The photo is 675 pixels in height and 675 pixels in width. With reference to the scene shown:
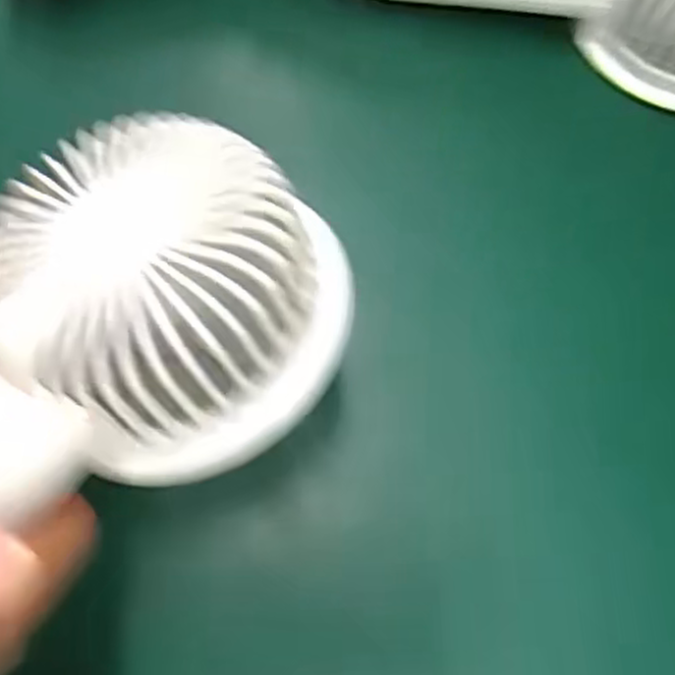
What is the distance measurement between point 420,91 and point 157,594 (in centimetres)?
24.5

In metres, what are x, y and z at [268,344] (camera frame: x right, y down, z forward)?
(-0.016, 0.002, 0.182)

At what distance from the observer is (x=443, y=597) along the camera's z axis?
535 millimetres

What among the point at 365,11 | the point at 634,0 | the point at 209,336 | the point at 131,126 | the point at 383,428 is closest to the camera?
the point at 209,336

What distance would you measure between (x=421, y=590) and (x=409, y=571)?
16 mm

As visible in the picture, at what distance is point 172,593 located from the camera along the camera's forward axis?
0.958 ft

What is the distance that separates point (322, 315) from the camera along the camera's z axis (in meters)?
0.190

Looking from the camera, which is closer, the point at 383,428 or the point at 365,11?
the point at 365,11

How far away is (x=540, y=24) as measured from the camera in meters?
0.296

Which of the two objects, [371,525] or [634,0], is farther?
[371,525]

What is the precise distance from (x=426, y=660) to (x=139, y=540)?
35.1 cm

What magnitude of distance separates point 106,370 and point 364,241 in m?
0.301

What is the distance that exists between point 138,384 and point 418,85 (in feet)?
0.771

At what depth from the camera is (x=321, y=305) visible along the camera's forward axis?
19.0cm

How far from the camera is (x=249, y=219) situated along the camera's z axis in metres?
0.188

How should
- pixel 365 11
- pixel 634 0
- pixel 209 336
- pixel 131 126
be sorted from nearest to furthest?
pixel 209 336 → pixel 131 126 → pixel 634 0 → pixel 365 11

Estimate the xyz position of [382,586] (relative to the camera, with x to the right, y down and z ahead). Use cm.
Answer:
(3.2, 17.2, 54.5)

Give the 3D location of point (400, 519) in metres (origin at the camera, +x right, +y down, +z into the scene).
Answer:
(0.043, 0.124, 0.536)

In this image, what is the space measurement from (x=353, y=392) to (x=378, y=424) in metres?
0.029

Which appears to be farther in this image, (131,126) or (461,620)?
(461,620)

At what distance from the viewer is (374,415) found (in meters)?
0.525

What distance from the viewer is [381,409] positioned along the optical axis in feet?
1.713

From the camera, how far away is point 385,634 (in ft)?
1.786
